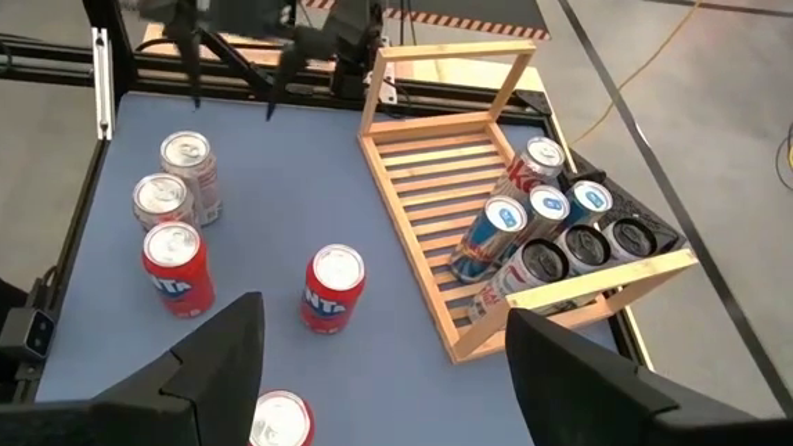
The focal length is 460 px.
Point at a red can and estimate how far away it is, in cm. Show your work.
Position in the image: (176, 251)
Edge pixels: (154, 282), (206, 254)
Size in the image = sqrt((206 - 154)^2 + (282 - 254)^2) = 59 px
Actual size ≈ 6.0 cm
Distance = focal length * actual size / size in the image = 460 * 6.0 / 59 = 46.8 cm
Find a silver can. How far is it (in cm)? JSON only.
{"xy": [186, 150], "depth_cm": 52.0}
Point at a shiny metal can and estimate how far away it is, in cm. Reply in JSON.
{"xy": [281, 436], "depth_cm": 38.2}
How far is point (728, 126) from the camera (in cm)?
238.6
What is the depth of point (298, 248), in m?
0.61
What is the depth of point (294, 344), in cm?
54.6
